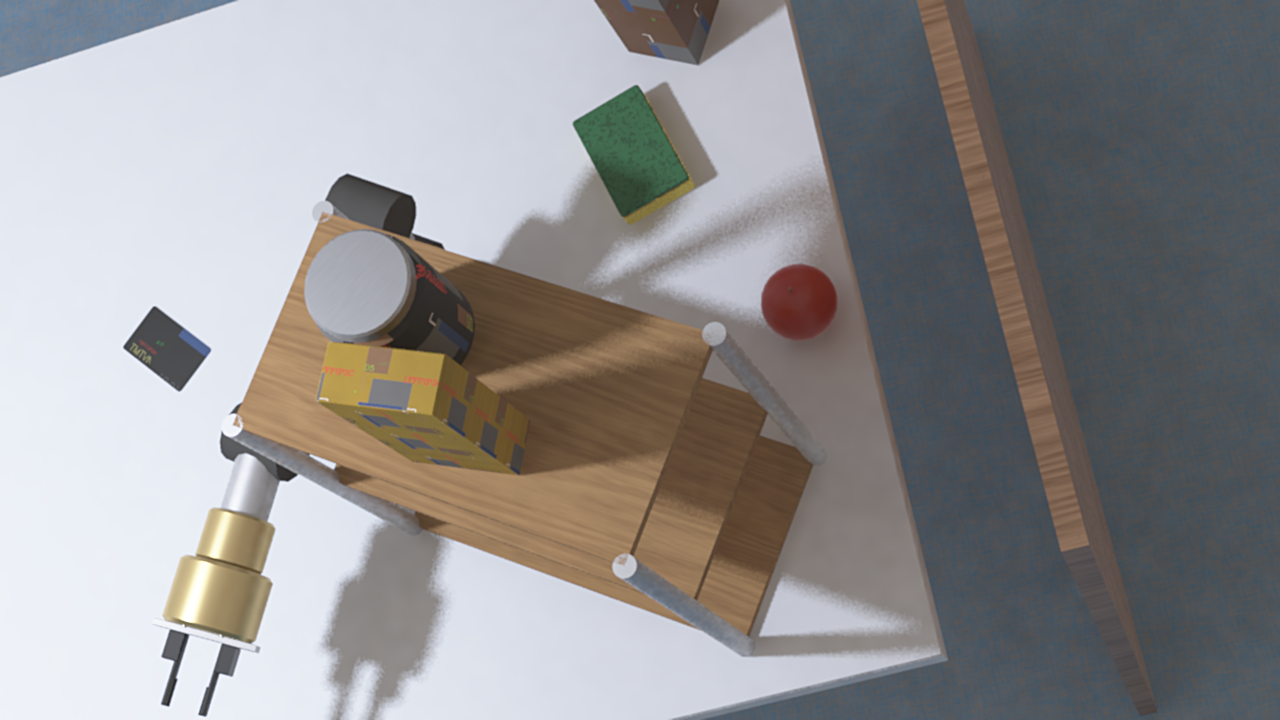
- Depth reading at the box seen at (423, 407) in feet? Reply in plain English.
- Somewhere near 4.8 ft.
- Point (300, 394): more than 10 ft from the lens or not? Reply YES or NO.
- NO.
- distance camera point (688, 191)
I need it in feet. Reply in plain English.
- About 6.8 ft from the camera.
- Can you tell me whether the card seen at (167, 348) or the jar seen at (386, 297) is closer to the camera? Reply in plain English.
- The jar is the nearer one.
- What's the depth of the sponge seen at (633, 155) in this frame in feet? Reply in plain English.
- Approximately 6.8 ft.
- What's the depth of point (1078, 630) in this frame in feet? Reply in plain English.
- The camera is 8.1 ft from point (1078, 630).
